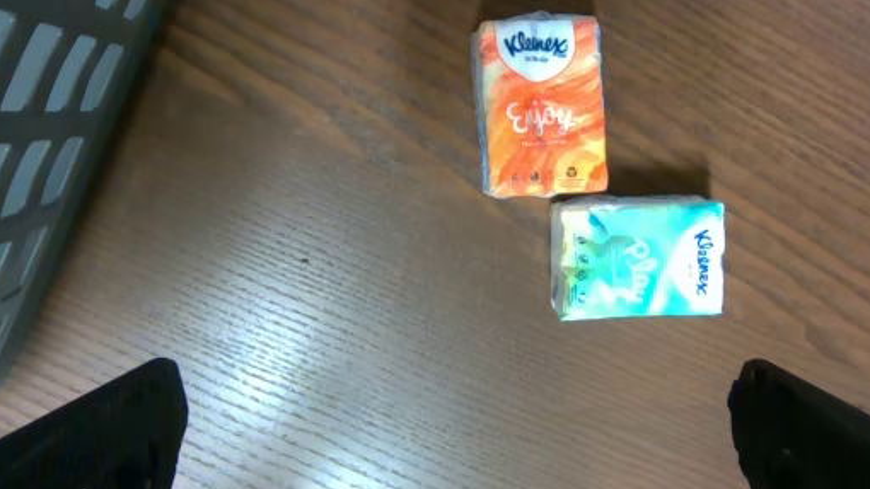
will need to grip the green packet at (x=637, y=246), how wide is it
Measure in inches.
2.0
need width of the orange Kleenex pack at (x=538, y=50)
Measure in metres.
0.054
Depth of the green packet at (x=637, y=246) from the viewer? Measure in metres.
0.237
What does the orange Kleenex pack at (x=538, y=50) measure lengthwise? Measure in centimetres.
7.6
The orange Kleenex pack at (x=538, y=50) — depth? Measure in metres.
0.230
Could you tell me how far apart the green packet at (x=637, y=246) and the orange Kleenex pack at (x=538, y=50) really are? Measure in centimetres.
9.3
